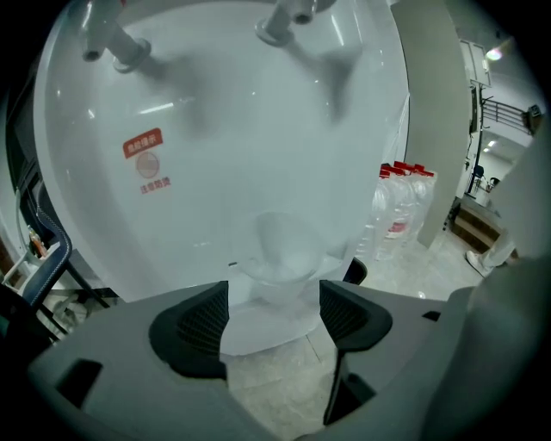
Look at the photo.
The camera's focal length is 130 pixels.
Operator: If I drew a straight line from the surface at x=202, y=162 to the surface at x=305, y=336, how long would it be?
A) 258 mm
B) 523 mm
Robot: B
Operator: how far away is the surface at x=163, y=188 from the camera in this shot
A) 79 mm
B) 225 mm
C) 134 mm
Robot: A
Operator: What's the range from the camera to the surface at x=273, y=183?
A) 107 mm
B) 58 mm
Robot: A
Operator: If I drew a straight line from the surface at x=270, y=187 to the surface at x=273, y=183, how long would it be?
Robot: 4 mm
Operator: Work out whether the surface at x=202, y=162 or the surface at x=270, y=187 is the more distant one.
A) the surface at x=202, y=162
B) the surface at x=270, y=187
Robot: B
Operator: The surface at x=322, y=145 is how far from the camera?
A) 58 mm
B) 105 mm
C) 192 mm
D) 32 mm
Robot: B
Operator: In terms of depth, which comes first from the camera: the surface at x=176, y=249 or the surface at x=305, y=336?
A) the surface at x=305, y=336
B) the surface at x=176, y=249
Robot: B
